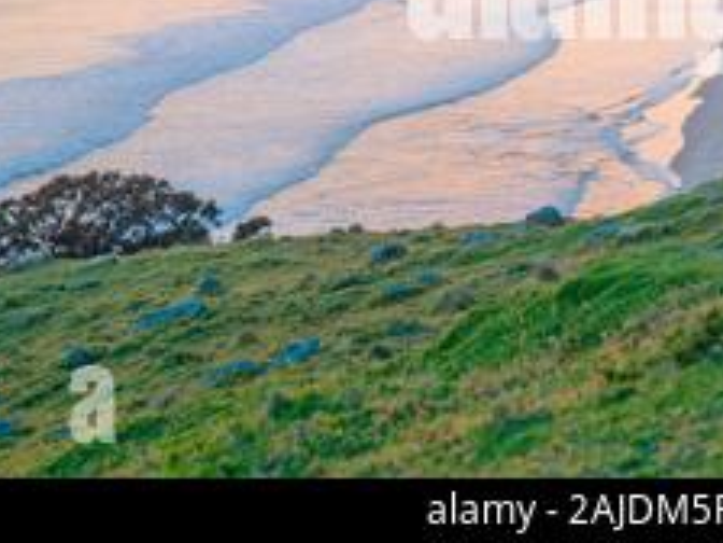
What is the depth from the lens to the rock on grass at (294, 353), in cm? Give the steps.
Opposite edges: (272, 361), (320, 343)
Physical size across the line of sight ≈ 41.7 cm
Apparent size = √((320 − 272)² + (361 − 343)²) = 51 px
Focal length ≈ 2180 px
Depth = focal length × physical size / apparent size = 2180 × 41.7 / 51 = 1782.5 cm
